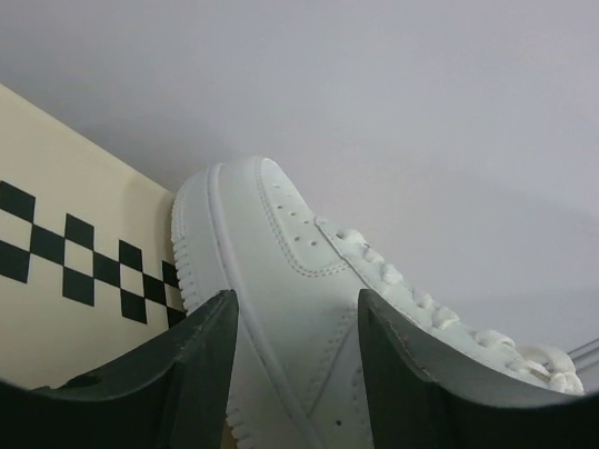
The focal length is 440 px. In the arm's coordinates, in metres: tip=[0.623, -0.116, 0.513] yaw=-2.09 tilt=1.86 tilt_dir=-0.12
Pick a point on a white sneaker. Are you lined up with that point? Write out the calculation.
White sneaker: pixel (248, 236)
Where the gripper would land if it went straight down: (287, 306)
Gap right in the image ≈ -0.022 m
Gap up in the image ≈ 0.027 m
Image right, in the arm's axes = (cos(yaw), sin(yaw)) = (cos(-2.09), sin(-2.09)) = (-0.496, -0.868)
Image up, in the arm's axes = (-sin(yaw), cos(yaw)) = (0.868, -0.496)
Move = gap right × image right + gap up × image up = -0.022 × (-0.496, -0.868) + 0.027 × (0.868, -0.496) = (0.034, 0.006) m
Goal = tip + move = (0.623, -0.116) + (0.034, 0.006) = (0.657, -0.110) m
Length of the move = √(0.034² + 0.006²) = 0.035 m
Lined up (within 0.02 m)? 0.035 ≥ 0.02, so no
